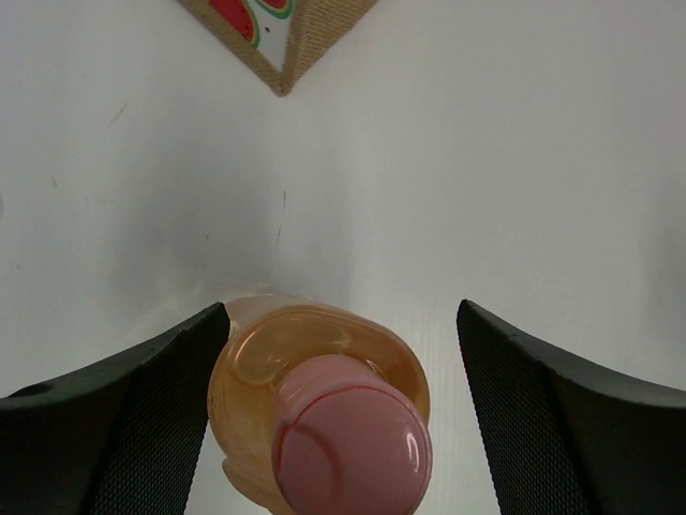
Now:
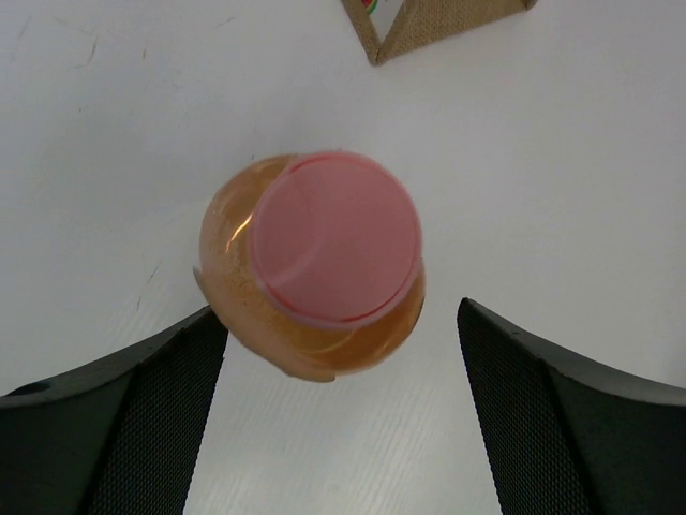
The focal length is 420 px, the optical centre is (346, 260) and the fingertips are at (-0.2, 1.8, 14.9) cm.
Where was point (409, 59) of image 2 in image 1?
[312, 73]
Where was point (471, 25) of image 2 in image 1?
[357, 17]
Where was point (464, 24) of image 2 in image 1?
[351, 20]
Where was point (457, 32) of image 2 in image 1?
[347, 30]
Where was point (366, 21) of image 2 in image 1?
[256, 56]
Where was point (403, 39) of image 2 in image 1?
[300, 60]
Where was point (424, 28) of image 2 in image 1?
[315, 41]
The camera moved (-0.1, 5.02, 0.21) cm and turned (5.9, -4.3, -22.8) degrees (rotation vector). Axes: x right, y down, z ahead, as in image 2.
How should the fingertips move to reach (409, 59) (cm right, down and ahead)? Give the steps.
In image 1: (312, 73)
Lens distortion: small
Corrected for the turn = (312, 73) rotated by (-5.9, 4.3, 22.8) degrees = (408, 129)
Disparity in y = 129 - 59 = 70 px
Pixels from centre = 129 - 260 = -131 px
Depth = (focal length * move down - pixels from centre * move ahead) / disparity = (420 * 5.02 - (-131) * 0.21) / 70 = (2108.4 - (-27.51)) / 70 = 2135.91 / 70 = 30.5 cm
Right of the camera: about 4.7 cm
Down from the camera: about -14.8 cm
Offset = (right, down, depth) - fingertips = (4.7, -14.8, 30.5) - (-0.2, 1.8, 14.9) = (4.9, -16.6, 15.6) cm
Between the fingers? no
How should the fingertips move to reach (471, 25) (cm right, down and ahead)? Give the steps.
In image 1: (357, 17)
Lens distortion: small
Corrected for the turn = (357, 17) rotated by (-5.9, 4.3, 22.8) degrees = (468, 96)
Disparity in y = 96 - 25 = 71 px
Pixels from centre = 96 - 260 = -164 px
Depth = (focal length * move down - pixels from centre * move ahead) / disparity = (420 * 5.02 - (-164) * 0.21) / 71 = (2108.4 - (-34.44)) / 71 = 2142.84 / 71 = 30.2 cm
Right of the camera: about 9.0 cm
Down from the camera: about -17.2 cm
Offset = (right, down, depth) - fingertips = (9.0, -17.2, 30.2) - (-0.2, 1.8, 14.9) = (9.2, -19.0, 15.3) cm
Between the fingers? no
